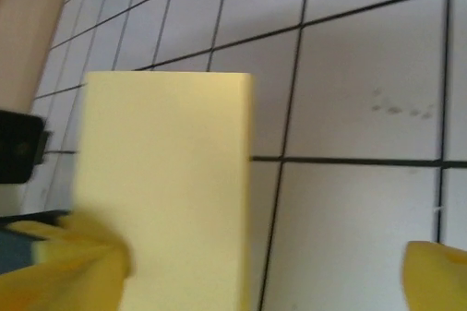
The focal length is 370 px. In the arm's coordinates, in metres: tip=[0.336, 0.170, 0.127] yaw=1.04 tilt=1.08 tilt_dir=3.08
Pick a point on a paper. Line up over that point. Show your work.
Paper: pixel (170, 198)
Going straight down, the gripper lands at: (419, 277)
Offset right in the picture ≈ -0.069 m
Offset up in the picture ≈ 0.033 m
Picture right, in the arm's axes = (cos(yaw), sin(yaw)) = (cos(1.04), sin(1.04)) = (0.506, 0.862)
Picture up, in the arm's axes = (-sin(yaw), cos(yaw)) = (-0.862, 0.506)
Move = offset right × picture right + offset up × picture up = -0.069 × (0.506, 0.862) + 0.033 × (-0.862, 0.506) = (-0.063, -0.043) m
New position = tip + move = (0.336, 0.170) + (-0.063, -0.043) = (0.273, 0.127) m
Distance to move = √((-0.063)² + (-0.043)²) = 0.076 m
Lined up before moving (within 0.02 m)? 0.076 ≥ 0.02, so no
